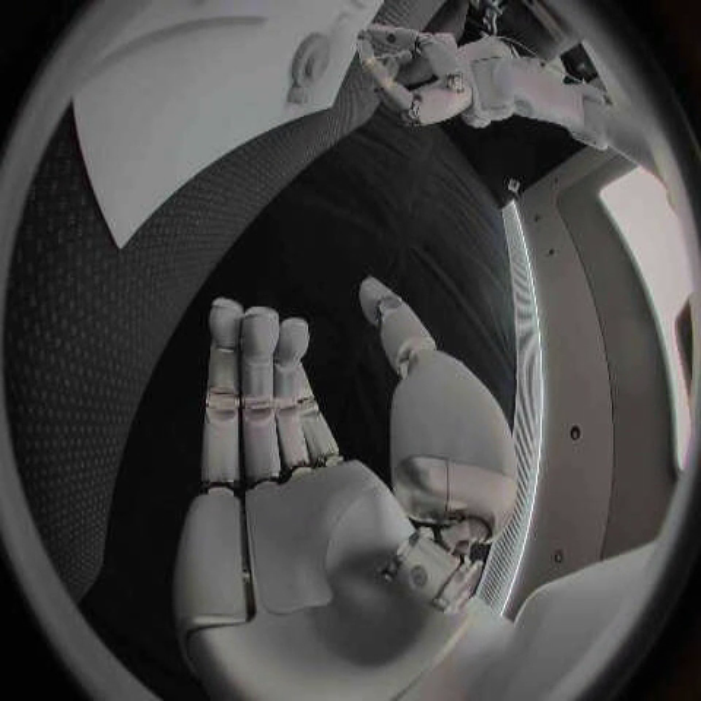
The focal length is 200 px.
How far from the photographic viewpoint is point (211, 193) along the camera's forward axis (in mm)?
159

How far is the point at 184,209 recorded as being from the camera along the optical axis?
13.5 cm

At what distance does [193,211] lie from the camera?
149 mm

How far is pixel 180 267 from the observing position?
17.5 cm

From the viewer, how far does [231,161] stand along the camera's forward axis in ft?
0.515

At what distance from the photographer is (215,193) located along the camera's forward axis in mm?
166
